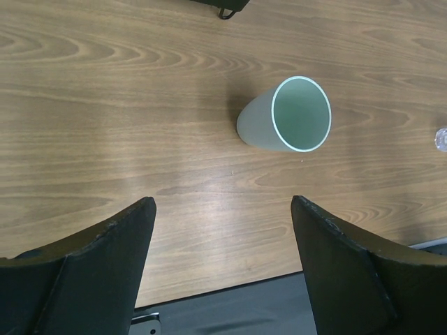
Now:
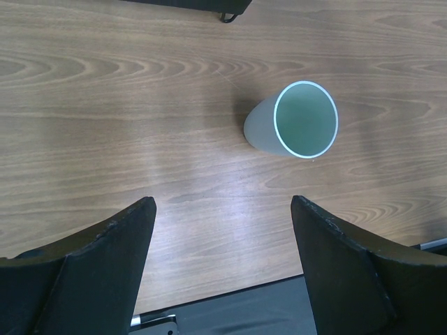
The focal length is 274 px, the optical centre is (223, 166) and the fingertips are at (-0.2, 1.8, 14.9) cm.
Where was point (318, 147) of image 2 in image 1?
[312, 142]
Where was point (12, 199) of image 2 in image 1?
out of view
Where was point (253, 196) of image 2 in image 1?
[243, 192]
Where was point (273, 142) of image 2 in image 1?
[268, 135]
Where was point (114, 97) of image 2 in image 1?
[107, 82]
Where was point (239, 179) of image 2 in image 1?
[229, 175]
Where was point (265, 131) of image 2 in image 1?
[260, 125]
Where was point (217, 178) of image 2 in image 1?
[208, 172]
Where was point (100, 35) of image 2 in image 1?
[97, 18]
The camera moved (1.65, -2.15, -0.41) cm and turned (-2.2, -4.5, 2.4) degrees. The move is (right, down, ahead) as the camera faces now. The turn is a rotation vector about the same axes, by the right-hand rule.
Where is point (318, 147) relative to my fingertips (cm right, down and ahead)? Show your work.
Match in image 1: (312, 142)
Lens distortion: small
With the camera's turn undone = (312, 142) rotated by (2.2, 4.5, -2.4) degrees = (336, 126)
Parallax in y = 126 - 147 = -21 px
Pixels from centre = 126 - 166 = -40 px
Depth = (focal length * move down - pixels from centre * move ahead) / parallax = (274 * (-2.15) - (-40) * (-0.41)) / (-21) = (-589.1 - 16.4) / (-21) = -605.5 / (-21) = 28.8 cm
Right of the camera = (x - centre x) * depth / focal length = (318 - 223) * 28.8 / 274 = 10.0 cm
Down from the camera = (y - centre y) * depth / focal length = (147 - 166) * 28.8 / 274 = -2.0 cm
Offset = (right, down, depth) - fingertips = (10.0, -2.0, 28.8) - (-0.2, 1.8, 14.9) = (10.2, -3.8, 13.9) cm
Between the fingers? no
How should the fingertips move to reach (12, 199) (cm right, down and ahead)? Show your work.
Match in image 1: out of view, so can't triangulate
Estimated depth ~ 28.6 cm
Right of the camera ~ -22.2 cm
Down from the camera ~ 3.5 cm
Offset = (right, down, depth) - fingertips = (-22.2, 3.5, 28.6) - (-0.2, 1.8, 14.9) = (-22.0, 1.7, 13.7) cm
Between the fingers? no
